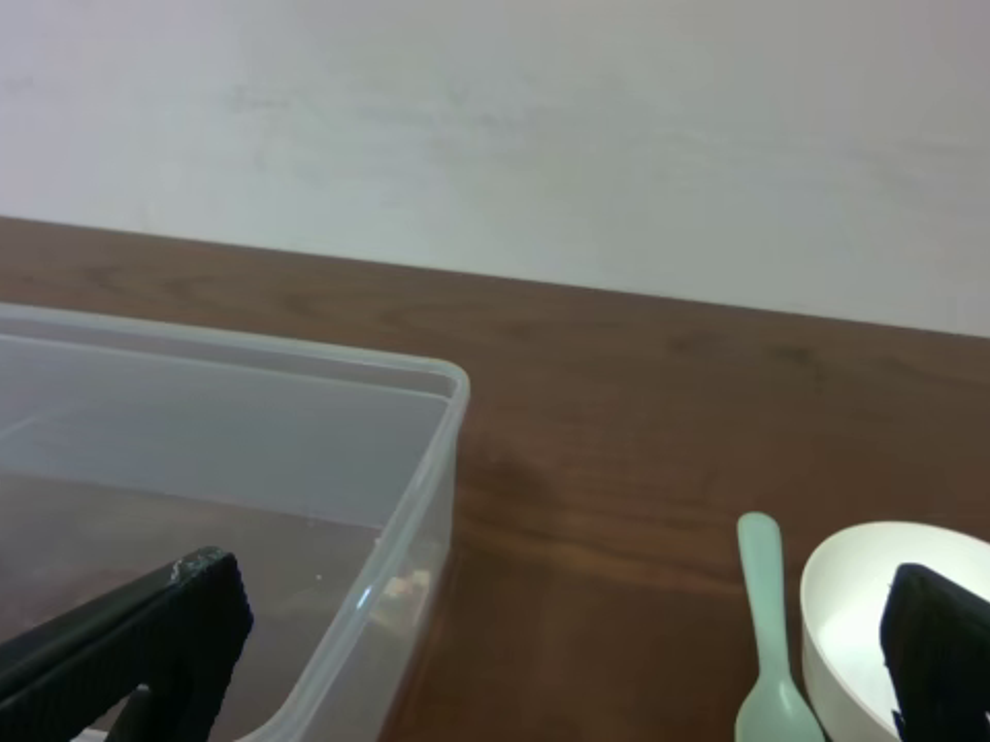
Query: alignment move for the mint-green spoon @ x=778, y=707, in centimeters?
Result: 8.6 to the right and 15.7 down
Query: With respect to the gripper, is the white bowl @ x=852, y=565 located on the left or on the right?
Result: right
Query: Compute the distance along the gripper's forward axis from the finger tips to the container @ x=122, y=442. Measure in centimeters.
Result: 21.9
